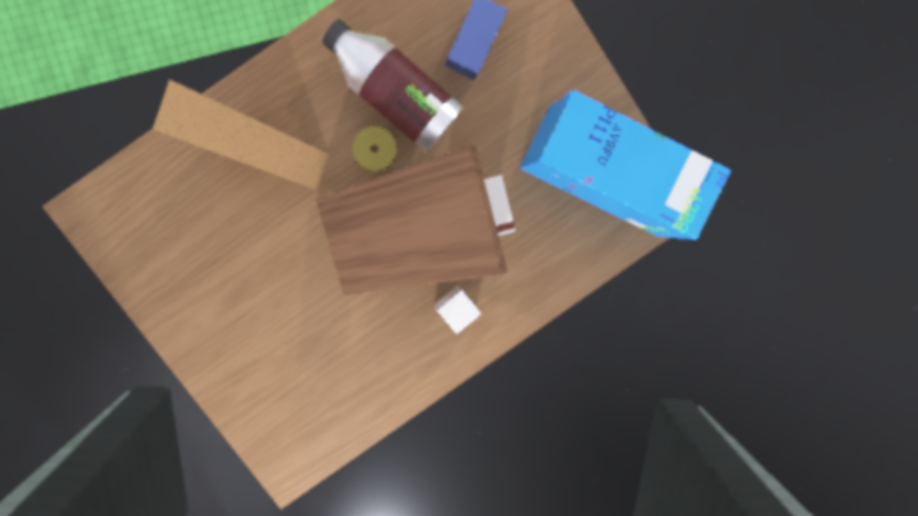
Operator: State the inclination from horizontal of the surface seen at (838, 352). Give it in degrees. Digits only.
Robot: 0
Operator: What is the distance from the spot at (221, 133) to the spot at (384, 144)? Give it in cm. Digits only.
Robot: 17
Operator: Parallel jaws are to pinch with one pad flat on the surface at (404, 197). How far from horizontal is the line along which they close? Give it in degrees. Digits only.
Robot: 47
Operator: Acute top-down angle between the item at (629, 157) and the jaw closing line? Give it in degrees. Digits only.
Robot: 24
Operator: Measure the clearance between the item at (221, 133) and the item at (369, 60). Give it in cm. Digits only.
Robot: 7
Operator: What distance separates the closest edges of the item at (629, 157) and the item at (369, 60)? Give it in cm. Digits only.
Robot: 9
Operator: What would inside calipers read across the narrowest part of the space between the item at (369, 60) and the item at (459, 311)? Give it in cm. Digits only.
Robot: 15
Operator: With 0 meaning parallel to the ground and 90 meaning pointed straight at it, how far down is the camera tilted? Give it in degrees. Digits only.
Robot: 81
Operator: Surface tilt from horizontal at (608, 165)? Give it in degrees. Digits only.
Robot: 0
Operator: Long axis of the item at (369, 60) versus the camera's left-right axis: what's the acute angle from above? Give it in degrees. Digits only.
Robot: 41
